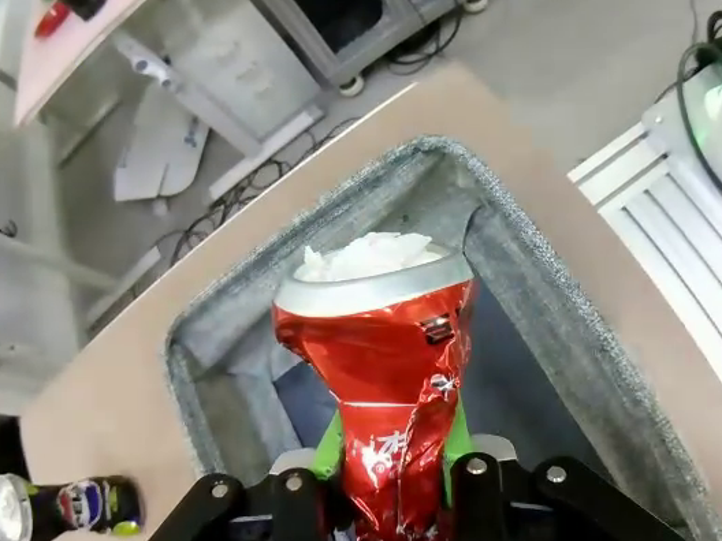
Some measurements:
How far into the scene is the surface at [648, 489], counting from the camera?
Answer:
That's 8.6 in.
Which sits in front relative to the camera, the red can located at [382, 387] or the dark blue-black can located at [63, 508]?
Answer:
The red can is closer to the camera.
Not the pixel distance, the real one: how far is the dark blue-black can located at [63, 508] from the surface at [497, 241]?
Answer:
The distance is about 14.2 in.
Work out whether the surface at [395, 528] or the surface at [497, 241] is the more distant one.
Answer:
It's the surface at [497, 241].
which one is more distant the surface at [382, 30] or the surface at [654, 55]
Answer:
That's the surface at [382, 30].
